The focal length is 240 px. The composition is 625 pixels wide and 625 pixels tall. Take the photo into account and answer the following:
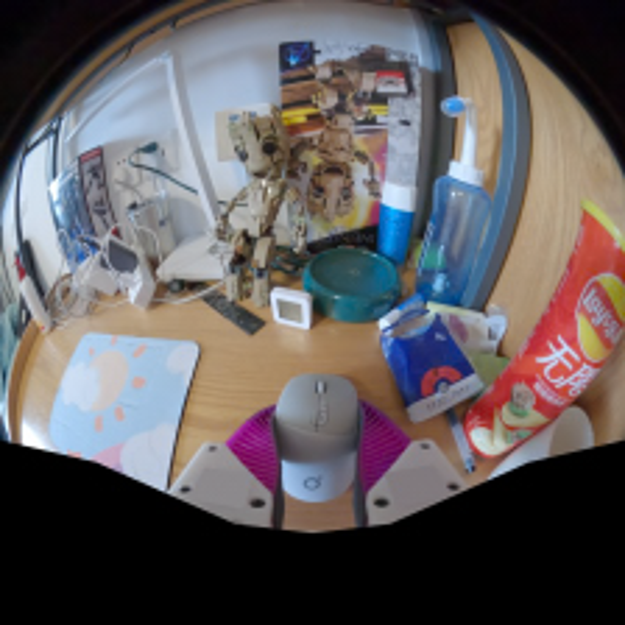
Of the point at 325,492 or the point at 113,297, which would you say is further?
the point at 113,297

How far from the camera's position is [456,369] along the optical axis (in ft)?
0.613

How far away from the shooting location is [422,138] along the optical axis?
0.253 m

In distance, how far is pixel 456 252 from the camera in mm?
233

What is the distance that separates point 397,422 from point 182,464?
0.190m

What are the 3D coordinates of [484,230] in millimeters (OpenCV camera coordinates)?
(184, -88, 203)

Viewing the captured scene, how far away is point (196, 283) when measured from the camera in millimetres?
335

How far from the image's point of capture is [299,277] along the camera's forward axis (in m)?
0.339

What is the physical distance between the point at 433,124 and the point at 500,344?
1.048 ft

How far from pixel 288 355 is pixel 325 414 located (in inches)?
4.74

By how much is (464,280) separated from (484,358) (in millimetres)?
97

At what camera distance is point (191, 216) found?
15.56 inches

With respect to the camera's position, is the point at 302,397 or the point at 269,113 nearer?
the point at 302,397

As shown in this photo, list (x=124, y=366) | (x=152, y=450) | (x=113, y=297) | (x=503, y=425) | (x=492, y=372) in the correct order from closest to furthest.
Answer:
(x=503, y=425)
(x=152, y=450)
(x=492, y=372)
(x=124, y=366)
(x=113, y=297)

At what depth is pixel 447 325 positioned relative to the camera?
238 mm

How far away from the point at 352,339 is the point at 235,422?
0.147m

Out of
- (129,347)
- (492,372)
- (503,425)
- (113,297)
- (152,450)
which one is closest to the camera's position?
(503,425)

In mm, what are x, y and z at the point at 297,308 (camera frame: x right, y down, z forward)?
(-17, -4, 254)

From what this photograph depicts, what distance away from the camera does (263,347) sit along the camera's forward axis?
253mm

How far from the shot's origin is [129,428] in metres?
0.169

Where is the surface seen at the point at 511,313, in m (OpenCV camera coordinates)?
(0.222, 0.002, 0.204)

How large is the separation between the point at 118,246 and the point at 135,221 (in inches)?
2.09

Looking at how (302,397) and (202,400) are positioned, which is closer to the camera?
(302,397)
